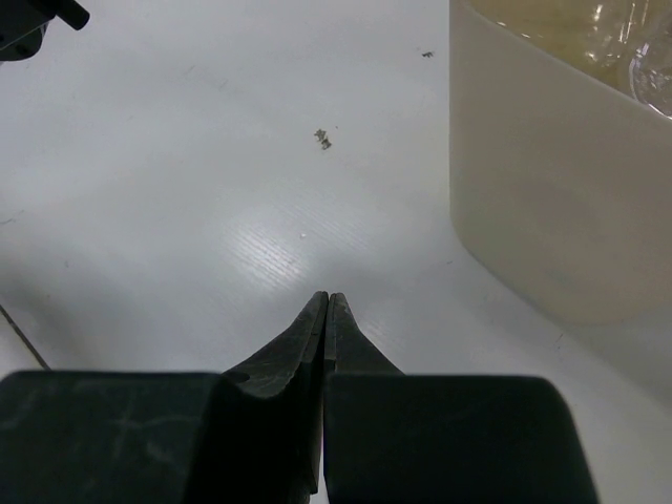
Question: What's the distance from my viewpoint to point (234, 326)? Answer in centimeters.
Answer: 41.8cm.

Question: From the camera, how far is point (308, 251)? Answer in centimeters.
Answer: 43.5cm.

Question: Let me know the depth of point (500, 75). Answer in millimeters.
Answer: 181mm.

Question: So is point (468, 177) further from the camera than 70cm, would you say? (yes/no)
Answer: No.

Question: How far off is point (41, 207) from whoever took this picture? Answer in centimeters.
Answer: 52.3cm.

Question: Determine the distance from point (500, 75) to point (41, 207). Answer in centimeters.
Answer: 57.2cm.

